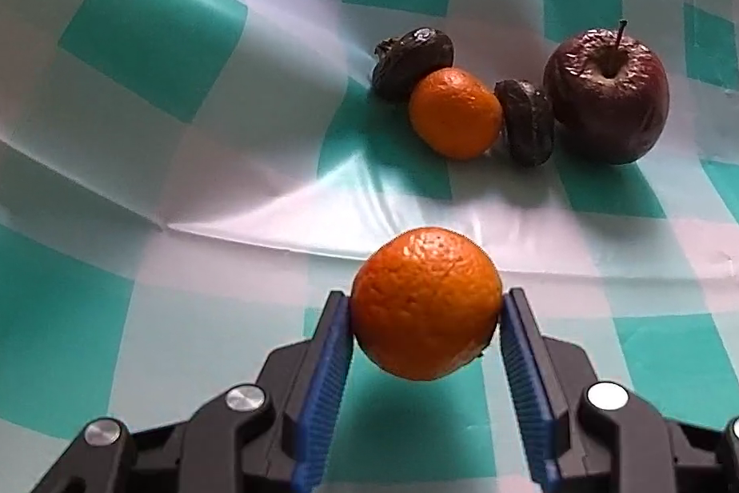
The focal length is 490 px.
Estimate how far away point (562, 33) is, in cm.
27.1
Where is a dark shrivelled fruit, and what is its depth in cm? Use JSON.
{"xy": [413, 52], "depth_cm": 21.0}
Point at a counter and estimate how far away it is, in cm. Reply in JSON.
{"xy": [70, 155], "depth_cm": 12.1}
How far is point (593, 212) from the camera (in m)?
0.218
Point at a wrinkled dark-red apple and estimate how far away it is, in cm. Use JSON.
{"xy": [605, 99], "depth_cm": 21.4}
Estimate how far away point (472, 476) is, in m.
0.122
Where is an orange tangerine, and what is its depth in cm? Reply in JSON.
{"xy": [425, 302], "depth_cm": 10.7}
